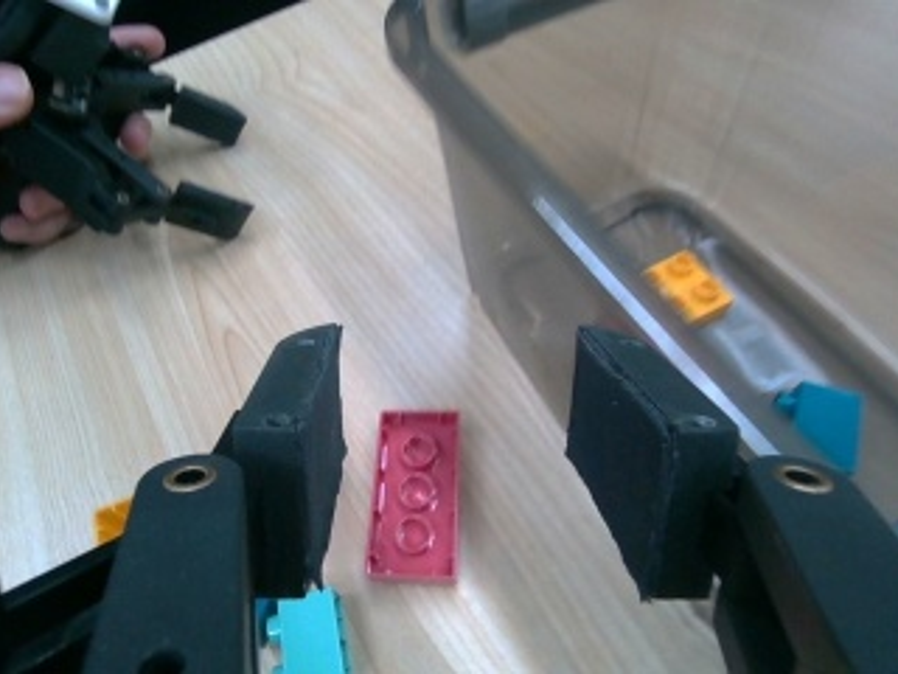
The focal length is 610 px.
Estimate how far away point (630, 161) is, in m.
0.299
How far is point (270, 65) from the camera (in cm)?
42.1
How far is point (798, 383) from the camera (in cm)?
22.1
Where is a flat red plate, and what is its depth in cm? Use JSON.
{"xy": [419, 476], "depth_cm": 22.8}
